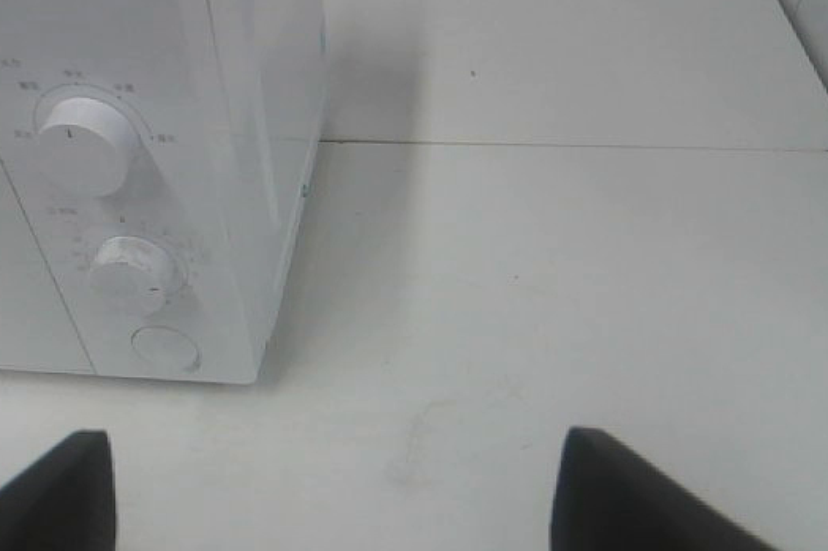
How far forward until the jaws are level with the round button at (89, 144) (m)? No need to be exact. -> 0.21
Left of the end effector or right of it, where's the round button at (89, 144)? -> left
